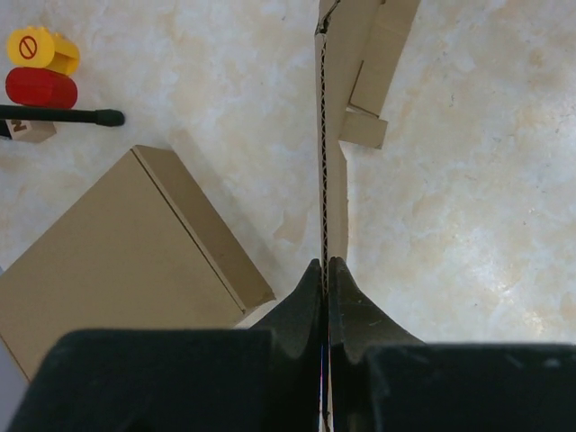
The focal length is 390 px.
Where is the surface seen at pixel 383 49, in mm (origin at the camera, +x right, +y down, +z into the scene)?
(84, -146, 331)

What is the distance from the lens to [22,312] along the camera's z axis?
425 millimetres

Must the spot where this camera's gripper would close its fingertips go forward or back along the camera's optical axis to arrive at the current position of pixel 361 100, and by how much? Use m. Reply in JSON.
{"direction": "forward", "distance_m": 0.186}

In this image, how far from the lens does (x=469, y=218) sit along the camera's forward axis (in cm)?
32.9

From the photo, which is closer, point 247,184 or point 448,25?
point 448,25

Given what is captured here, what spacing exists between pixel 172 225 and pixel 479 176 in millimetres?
274

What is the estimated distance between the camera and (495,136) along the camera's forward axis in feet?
1.040

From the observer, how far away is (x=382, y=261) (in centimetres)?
35.8

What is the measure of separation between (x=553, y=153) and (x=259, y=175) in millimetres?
266

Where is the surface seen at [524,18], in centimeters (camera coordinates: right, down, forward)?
(19.6, -16.5, 30.2)

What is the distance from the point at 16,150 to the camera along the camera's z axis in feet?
1.632

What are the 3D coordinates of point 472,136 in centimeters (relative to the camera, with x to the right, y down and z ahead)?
(16.1, -6.9, 32.3)

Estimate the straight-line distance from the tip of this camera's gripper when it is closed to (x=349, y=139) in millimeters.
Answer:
221

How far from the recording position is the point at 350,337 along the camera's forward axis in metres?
0.074

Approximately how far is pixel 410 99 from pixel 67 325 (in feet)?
1.299

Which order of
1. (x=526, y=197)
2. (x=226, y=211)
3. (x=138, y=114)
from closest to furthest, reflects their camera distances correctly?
1. (x=526, y=197)
2. (x=226, y=211)
3. (x=138, y=114)

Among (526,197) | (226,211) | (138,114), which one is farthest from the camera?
(138,114)

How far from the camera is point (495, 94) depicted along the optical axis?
0.314 meters

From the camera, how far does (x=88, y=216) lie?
1.272 feet

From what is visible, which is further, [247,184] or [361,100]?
[247,184]

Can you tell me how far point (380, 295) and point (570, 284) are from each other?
0.163 metres

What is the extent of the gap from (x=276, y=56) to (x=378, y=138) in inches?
5.06

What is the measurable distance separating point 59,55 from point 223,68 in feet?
0.597

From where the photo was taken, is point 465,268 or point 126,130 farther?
point 126,130

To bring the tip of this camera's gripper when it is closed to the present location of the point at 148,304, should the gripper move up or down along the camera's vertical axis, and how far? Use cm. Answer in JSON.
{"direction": "down", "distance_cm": 6.2}

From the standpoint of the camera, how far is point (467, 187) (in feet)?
1.076

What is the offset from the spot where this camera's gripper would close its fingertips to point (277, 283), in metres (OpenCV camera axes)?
(-0.025, 0.048, 0.248)
